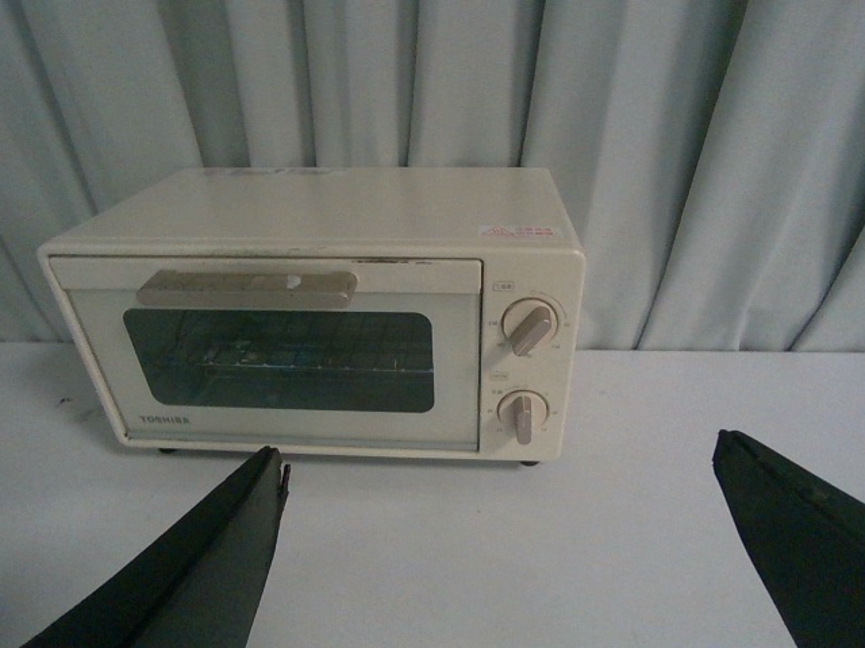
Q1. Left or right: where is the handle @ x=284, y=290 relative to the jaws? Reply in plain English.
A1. Aligning the TCP with the handle @ x=284, y=290 requires a shift to the left.

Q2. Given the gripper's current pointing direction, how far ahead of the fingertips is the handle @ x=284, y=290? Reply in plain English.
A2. The axial distance from the jaws to the handle @ x=284, y=290 is 21.9 centimetres.

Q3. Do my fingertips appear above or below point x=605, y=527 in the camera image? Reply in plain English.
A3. The fingertips appear above point x=605, y=527 in the camera image.

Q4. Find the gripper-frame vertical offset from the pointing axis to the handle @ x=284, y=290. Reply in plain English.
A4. For the arm to point straight at the handle @ x=284, y=290, its up/down shift in the gripper's own frame is 7.3 centimetres down.

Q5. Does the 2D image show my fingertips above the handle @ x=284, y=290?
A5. No.

